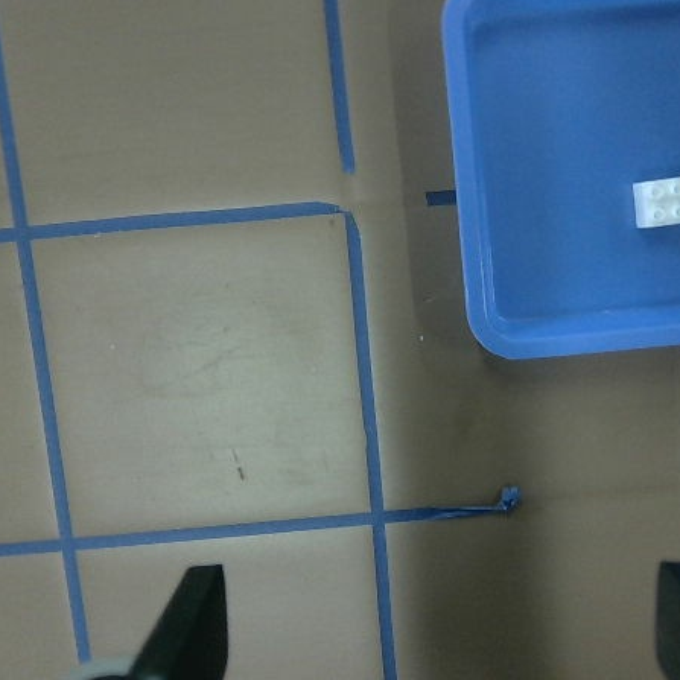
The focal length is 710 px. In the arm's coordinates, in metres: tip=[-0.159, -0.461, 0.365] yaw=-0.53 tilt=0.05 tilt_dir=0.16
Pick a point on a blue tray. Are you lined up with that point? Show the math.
Blue tray: at (604, 75)
Spot straight below the gripper: (393, 352)
Offset right in the picture ≈ 0.157 m
Offset up in the picture ≈ 0.200 m
Picture right, in the arm's axes = (cos(yaw), sin(yaw)) = (cos(-0.53), sin(-0.53)) = (0.863, -0.506)
Picture up, in the arm's axes = (-sin(yaw), cos(yaw)) = (0.506, 0.863)
Move = offset right × picture right + offset up × picture up = 0.157 × (0.863, -0.506) + 0.200 × (0.506, 0.863) = (0.237, 0.093) m
New position = tip + move = (-0.159, -0.461) + (0.237, 0.093) = (0.078, -0.368) m
Distance to move = √(0.237² + 0.093²) = 0.255 m
Lined up (within 0.02 m)? 0.255 ≥ 0.02, so no
